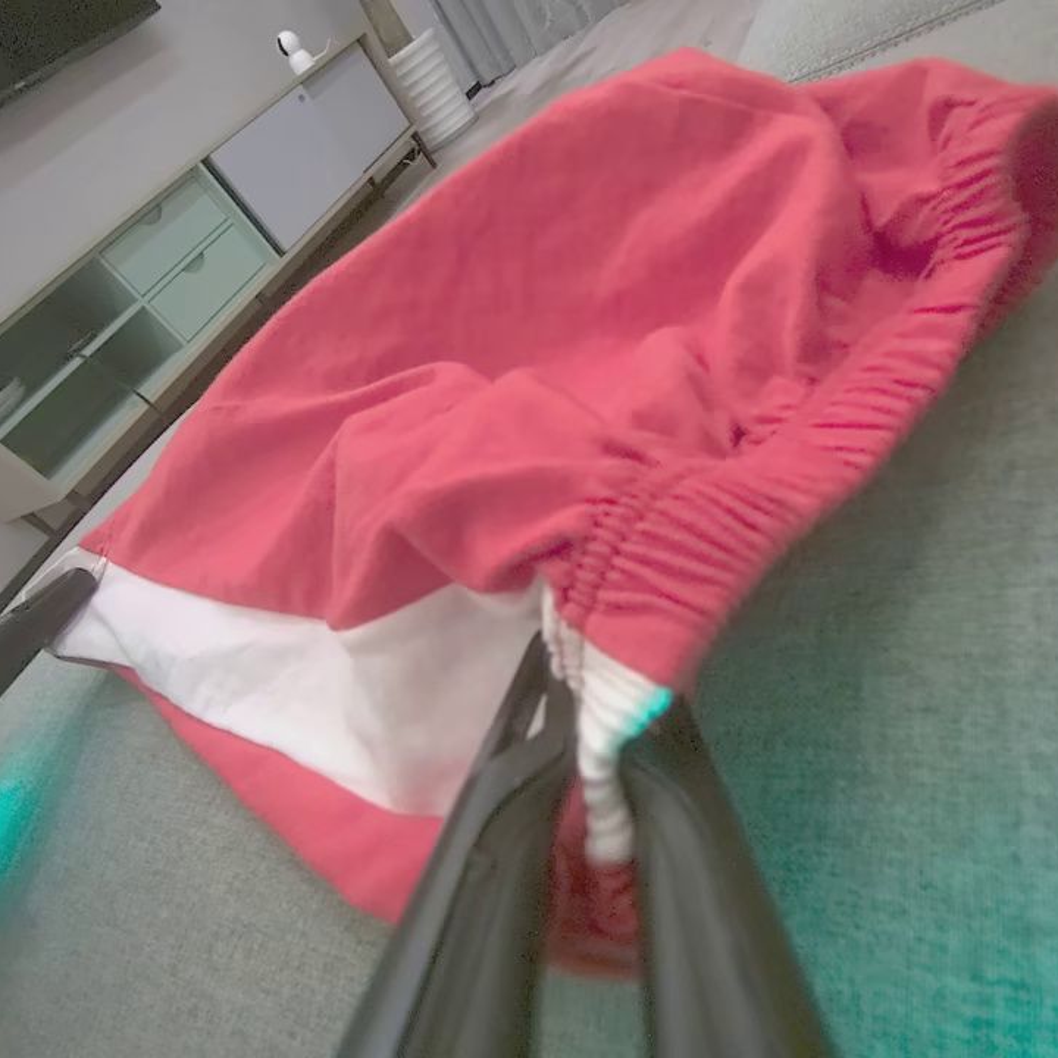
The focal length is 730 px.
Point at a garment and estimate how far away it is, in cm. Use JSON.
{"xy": [585, 340], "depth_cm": 18.3}
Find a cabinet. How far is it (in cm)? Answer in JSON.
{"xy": [131, 325], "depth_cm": 187.1}
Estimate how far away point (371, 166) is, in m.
2.49
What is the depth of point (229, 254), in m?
2.05
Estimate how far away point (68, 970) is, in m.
0.19
